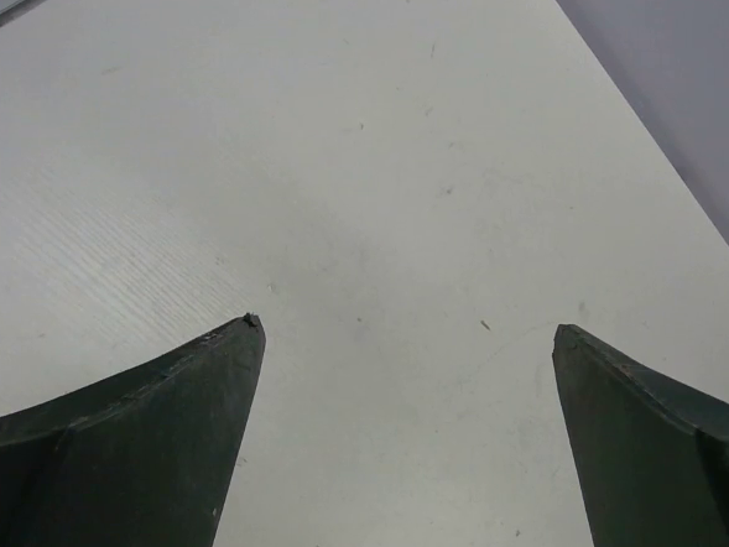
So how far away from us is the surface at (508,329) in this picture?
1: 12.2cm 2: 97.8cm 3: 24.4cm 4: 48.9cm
4: 48.9cm
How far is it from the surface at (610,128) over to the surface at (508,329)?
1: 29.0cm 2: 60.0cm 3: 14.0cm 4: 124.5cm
1: 29.0cm
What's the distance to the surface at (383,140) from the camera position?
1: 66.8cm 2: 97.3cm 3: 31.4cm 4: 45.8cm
4: 45.8cm
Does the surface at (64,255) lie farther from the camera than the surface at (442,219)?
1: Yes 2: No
2: No
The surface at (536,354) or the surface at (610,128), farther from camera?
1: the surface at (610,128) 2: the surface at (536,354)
1: the surface at (610,128)
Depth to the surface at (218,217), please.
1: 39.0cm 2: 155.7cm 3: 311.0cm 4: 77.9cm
1: 39.0cm
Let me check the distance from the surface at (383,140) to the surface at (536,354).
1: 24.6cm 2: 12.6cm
1: 24.6cm
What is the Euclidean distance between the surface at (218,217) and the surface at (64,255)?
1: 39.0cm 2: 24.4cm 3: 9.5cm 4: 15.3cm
3: 9.5cm
